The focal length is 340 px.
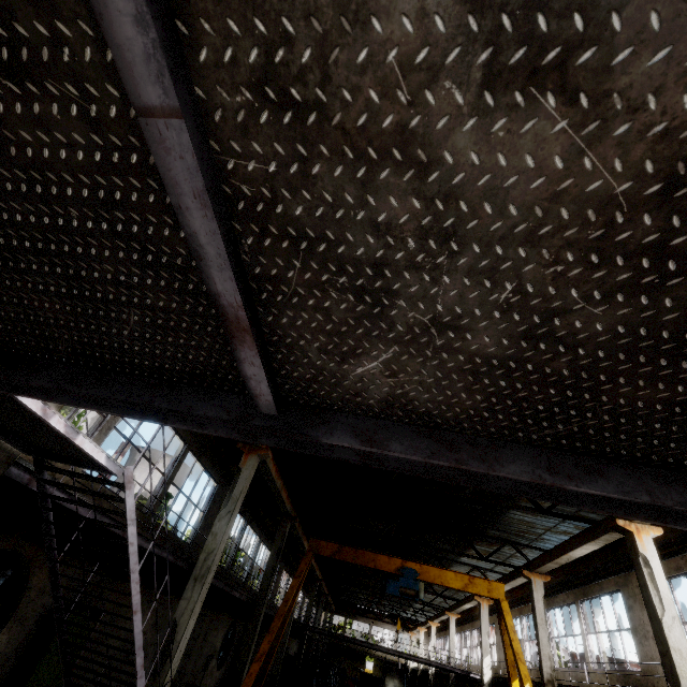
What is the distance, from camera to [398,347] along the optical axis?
143cm

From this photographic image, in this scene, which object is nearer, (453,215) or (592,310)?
(453,215)

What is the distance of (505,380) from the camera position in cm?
144

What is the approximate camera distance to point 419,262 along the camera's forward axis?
112cm

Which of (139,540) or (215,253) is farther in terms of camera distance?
(139,540)

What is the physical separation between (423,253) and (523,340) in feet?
1.70

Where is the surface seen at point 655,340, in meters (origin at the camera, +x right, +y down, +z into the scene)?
(1.04, -0.01, 1.14)

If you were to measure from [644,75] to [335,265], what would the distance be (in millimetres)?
856

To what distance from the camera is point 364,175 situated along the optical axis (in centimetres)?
96

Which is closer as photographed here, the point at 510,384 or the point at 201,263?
the point at 201,263

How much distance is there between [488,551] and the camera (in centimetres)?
2109

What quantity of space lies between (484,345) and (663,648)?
13.0 meters

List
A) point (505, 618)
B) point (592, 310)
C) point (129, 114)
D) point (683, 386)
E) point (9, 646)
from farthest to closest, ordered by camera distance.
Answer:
point (505, 618) > point (9, 646) > point (683, 386) > point (592, 310) > point (129, 114)

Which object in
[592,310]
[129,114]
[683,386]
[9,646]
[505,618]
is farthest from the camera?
[505,618]

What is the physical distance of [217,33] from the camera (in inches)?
31.3

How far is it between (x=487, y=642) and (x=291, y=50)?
29.6 metres

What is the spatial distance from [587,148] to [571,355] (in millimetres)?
733

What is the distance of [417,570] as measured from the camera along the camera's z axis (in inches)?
646

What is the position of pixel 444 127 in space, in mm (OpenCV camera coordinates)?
(246, -524, 832)

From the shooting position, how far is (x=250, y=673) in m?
13.2

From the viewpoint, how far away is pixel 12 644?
7570 millimetres

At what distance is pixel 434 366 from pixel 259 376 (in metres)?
0.82

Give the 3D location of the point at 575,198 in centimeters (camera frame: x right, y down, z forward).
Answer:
(60, -37, 88)
